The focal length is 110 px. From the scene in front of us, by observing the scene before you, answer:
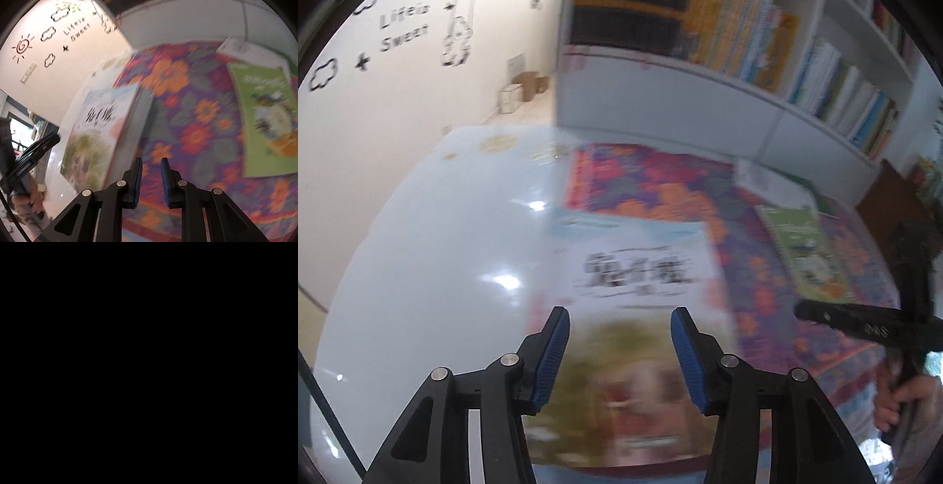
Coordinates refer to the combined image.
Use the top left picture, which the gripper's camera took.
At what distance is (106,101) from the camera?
21.0cm

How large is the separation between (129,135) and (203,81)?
172 millimetres

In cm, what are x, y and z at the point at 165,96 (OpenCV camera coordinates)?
(3.0, -6.9, 21.3)

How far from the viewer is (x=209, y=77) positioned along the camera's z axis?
0.188 meters

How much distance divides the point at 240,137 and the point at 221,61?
183 mm

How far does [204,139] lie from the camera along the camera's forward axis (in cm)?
15.4

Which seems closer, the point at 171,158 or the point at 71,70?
the point at 171,158

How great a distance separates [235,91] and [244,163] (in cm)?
12.6

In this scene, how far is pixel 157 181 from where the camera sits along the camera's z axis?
6.21 inches

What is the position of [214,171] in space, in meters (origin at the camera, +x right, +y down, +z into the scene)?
(0.087, 0.054, 0.131)

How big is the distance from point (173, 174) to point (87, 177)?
14.7cm

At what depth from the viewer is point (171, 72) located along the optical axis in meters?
0.233

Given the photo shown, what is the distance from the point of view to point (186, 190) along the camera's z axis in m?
0.067

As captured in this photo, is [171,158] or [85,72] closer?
[171,158]

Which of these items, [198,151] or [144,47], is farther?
[144,47]

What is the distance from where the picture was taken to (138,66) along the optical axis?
0.296 meters

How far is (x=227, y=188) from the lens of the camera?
4.46 inches
